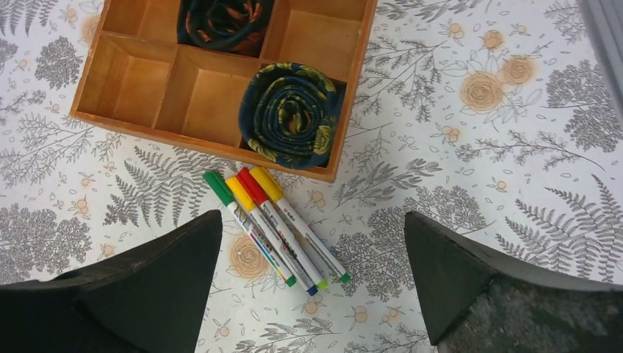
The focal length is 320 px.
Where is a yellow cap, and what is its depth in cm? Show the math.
Location: (262, 176)
Endpoints: (255, 168), (280, 199)
Size in the image = √((280 - 255)² + (199 - 168)²) = 40 px
Real size ≈ 4.0 cm
Distance from the camera = focal length × real size / size in the image = 320 × 4.0 / 40 = 32.0 cm
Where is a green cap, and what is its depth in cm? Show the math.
Location: (213, 178)
Endpoints: (208, 172), (231, 202)
Size in the image = √((231 - 208)² + (202 - 172)²) = 38 px
Real size ≈ 3.8 cm
Distance from the camera = focal length × real size / size in the image = 320 × 3.8 / 38 = 32.0 cm
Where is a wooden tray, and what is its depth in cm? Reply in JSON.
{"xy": [154, 84], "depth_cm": 34.6}
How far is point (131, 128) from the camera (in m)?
0.29
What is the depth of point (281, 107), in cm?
28.9
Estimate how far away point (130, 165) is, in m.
0.34
